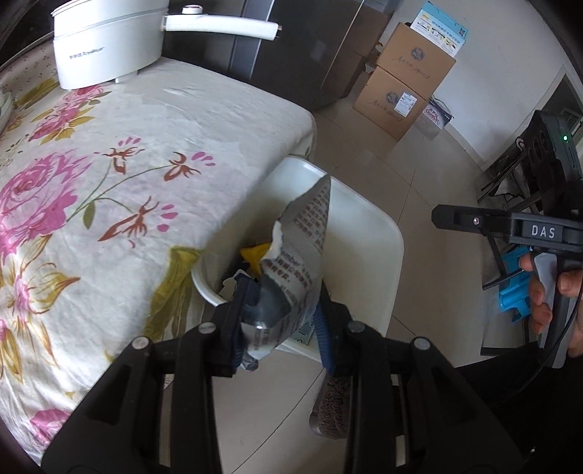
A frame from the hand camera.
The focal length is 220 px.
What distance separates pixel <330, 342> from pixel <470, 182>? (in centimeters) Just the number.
206.4
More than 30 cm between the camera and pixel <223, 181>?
No.
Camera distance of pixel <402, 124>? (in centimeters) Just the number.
98.5
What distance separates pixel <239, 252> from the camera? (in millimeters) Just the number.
376
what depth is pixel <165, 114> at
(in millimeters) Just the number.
215
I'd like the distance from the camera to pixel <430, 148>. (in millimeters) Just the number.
1266
